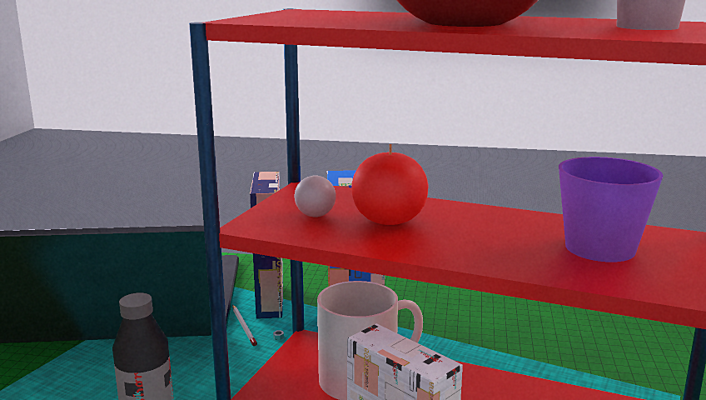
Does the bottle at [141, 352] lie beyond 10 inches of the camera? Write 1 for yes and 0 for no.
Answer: 1
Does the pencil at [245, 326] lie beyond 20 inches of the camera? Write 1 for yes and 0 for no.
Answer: 1
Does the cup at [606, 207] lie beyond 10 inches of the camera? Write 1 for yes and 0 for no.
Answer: 1
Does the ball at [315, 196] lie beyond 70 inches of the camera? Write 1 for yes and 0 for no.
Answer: 0
